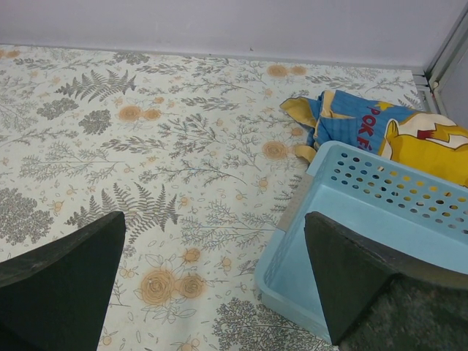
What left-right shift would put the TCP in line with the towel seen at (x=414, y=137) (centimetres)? Roughly 28.5 cm right.
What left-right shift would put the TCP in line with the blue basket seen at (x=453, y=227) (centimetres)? Roughly 28.7 cm right.
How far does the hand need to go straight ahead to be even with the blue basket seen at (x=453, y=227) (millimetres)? Approximately 117 mm.
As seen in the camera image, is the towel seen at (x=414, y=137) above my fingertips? Yes.
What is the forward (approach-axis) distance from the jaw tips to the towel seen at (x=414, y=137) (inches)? 10.0 in ahead.
